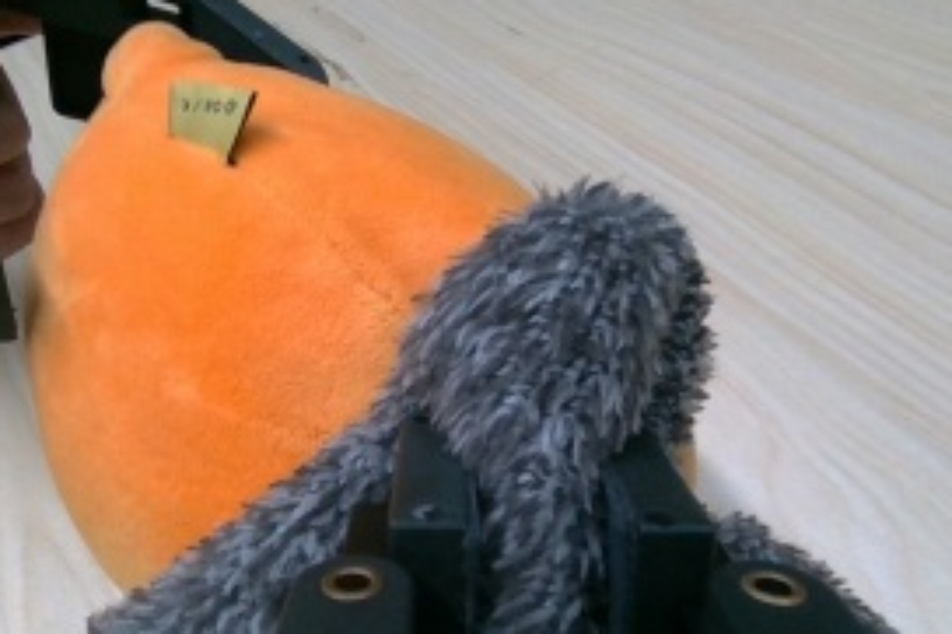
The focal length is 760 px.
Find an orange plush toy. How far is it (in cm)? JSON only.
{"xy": [236, 274], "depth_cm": 13.3}
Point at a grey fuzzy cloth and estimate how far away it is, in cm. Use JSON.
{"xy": [551, 362], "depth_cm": 8.5}
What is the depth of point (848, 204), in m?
0.255
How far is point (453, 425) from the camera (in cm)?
8.7
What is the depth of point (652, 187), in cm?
27.8
